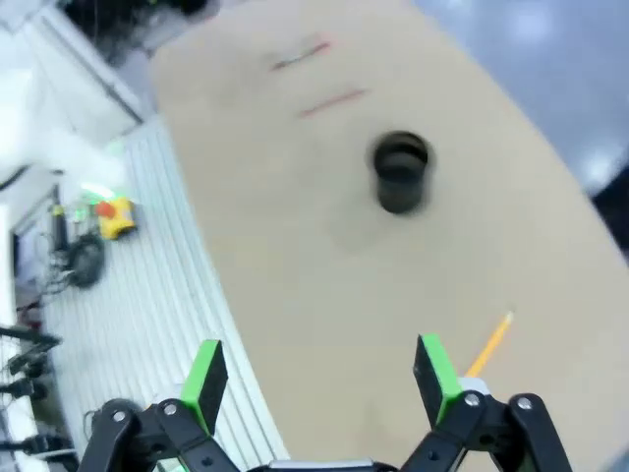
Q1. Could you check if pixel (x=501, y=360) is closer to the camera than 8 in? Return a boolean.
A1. false

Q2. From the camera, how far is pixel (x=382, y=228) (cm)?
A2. 52.4 cm

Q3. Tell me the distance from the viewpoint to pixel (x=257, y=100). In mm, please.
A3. 647 mm

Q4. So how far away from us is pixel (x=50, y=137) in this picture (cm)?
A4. 60.0 cm

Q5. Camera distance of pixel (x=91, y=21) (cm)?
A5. 220.2 cm

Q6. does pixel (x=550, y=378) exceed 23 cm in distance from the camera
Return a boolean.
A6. true

